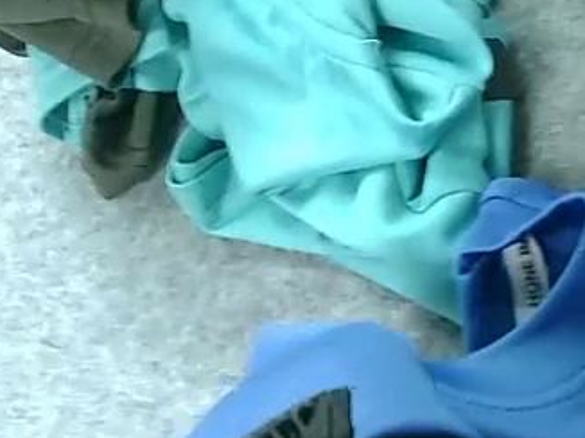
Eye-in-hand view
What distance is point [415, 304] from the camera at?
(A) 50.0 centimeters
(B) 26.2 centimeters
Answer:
(B) 26.2 centimeters
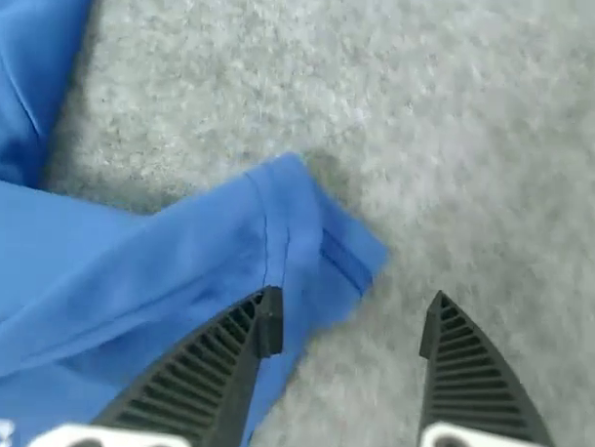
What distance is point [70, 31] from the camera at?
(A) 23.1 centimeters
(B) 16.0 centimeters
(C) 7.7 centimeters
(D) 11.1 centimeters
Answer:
(B) 16.0 centimeters
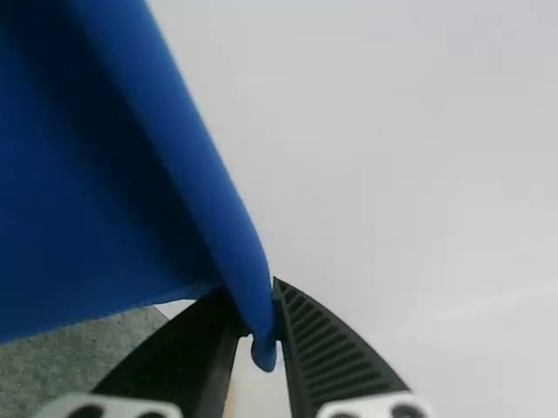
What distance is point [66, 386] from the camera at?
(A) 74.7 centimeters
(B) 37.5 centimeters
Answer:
(B) 37.5 centimeters
